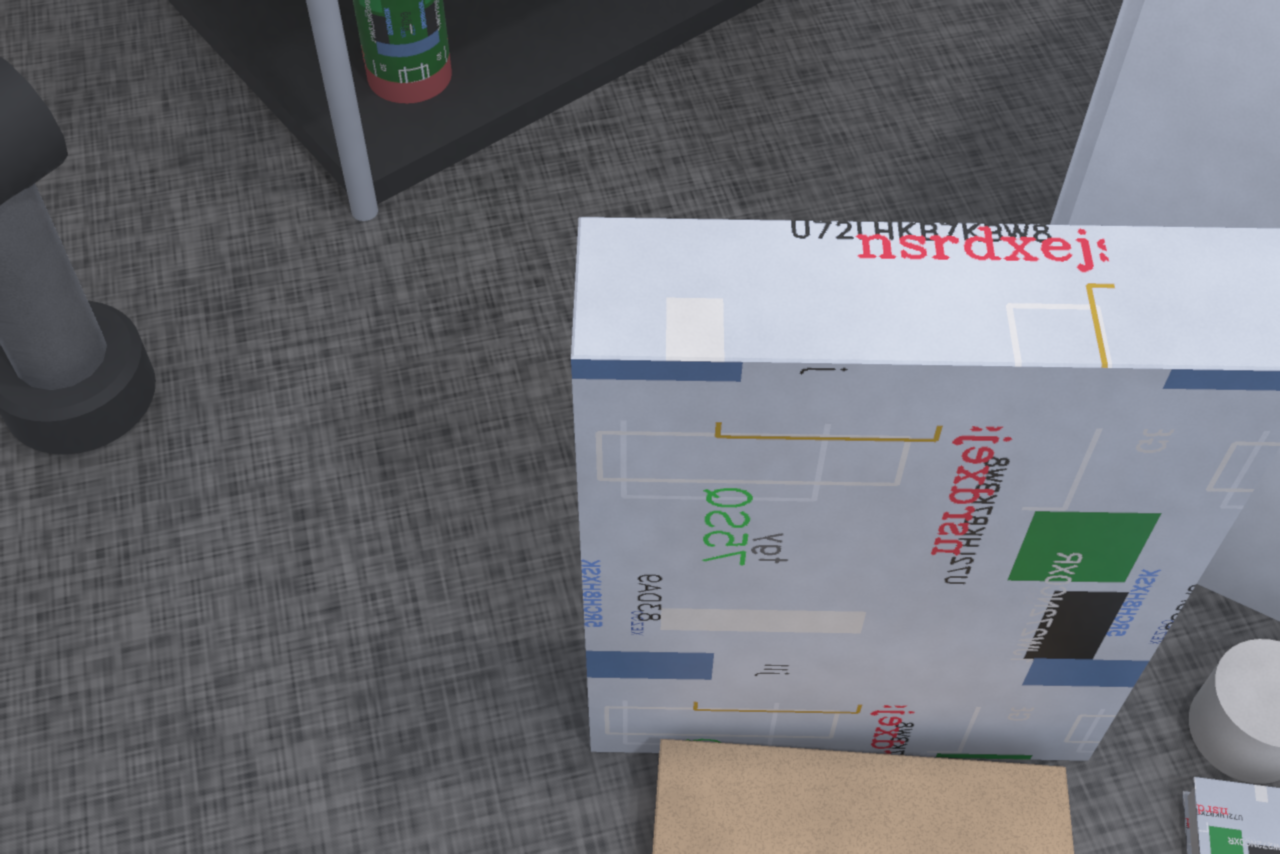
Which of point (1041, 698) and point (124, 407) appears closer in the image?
point (1041, 698)

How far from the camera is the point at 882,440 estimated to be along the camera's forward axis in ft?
1.485

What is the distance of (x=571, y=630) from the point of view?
2.219 feet

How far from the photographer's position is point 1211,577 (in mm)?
684

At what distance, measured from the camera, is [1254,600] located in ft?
2.230

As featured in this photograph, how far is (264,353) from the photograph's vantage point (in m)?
0.768

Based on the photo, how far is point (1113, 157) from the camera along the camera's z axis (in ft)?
1.782

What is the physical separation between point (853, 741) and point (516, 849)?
0.146m

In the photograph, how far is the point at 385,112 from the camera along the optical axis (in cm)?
84.7

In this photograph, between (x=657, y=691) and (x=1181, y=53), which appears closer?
(x=1181, y=53)

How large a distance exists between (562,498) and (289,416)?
14.4cm

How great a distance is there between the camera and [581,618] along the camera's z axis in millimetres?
680

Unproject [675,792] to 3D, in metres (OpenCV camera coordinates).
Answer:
(0.014, 0.146, 0.602)

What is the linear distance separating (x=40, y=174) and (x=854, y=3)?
513 mm

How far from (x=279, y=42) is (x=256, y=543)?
0.332 m

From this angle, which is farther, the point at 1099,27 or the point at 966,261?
the point at 1099,27

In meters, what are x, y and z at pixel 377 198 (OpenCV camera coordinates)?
(-0.143, -0.125, 0.825)
